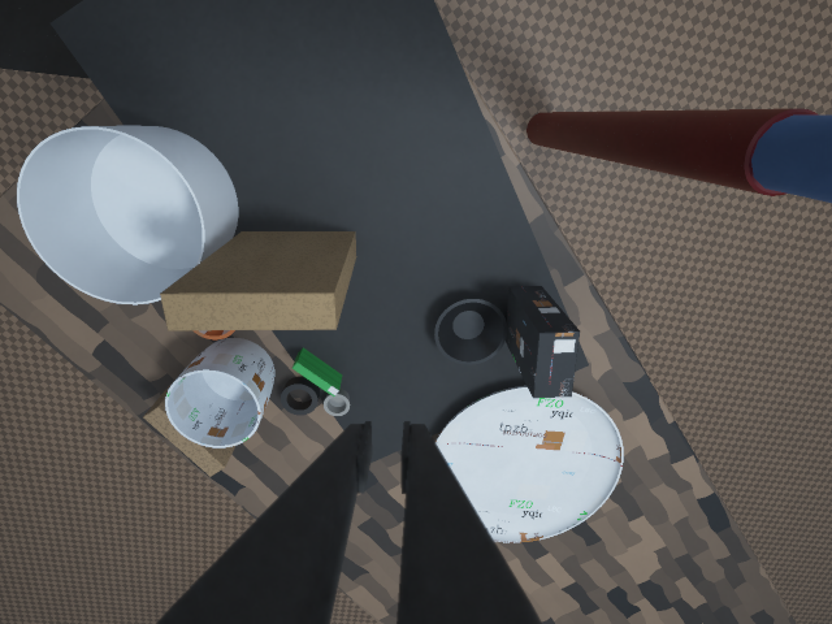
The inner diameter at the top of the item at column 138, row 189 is 15.5 cm.
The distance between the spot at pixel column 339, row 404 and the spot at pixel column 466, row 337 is 19.1 cm.
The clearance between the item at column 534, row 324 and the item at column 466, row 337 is 0.5 cm.
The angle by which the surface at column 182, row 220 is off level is 0°.
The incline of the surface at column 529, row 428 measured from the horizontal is 0°.
